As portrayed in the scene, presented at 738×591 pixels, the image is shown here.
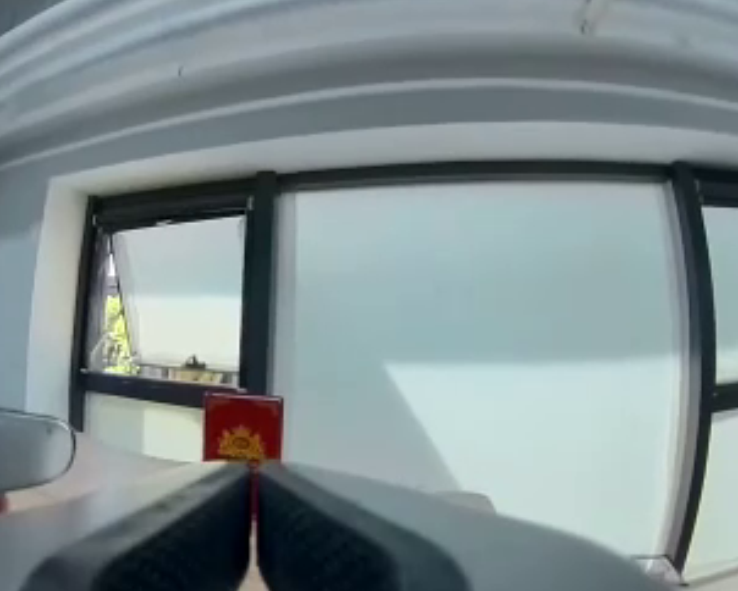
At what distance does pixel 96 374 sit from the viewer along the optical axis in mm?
1329

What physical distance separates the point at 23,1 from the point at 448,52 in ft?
7.91

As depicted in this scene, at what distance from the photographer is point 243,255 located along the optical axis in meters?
1.47

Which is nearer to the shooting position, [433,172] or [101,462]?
[101,462]

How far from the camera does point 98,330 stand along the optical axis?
4.690ft

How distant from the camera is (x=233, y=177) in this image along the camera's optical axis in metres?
1.42

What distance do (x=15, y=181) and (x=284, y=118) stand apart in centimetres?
138.9

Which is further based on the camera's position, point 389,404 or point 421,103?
point 389,404

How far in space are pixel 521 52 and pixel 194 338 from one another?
1.67 metres

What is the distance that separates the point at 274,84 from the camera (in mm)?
1145

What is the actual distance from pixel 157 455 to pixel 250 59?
161.8cm

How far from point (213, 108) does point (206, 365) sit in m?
1.06

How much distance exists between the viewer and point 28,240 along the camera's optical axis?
1127mm

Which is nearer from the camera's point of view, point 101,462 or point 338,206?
point 101,462

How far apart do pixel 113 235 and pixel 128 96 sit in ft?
2.27

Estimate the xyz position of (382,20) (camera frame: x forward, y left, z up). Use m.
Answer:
(0.909, -0.081, 0.758)

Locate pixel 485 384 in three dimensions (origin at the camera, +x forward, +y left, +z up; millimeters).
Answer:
(1370, -426, -318)

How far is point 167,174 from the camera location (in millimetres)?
1302

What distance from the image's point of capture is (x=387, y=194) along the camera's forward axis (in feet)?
4.78

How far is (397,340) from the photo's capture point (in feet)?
4.59

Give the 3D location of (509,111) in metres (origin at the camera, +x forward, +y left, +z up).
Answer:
(1.109, -0.462, 0.558)
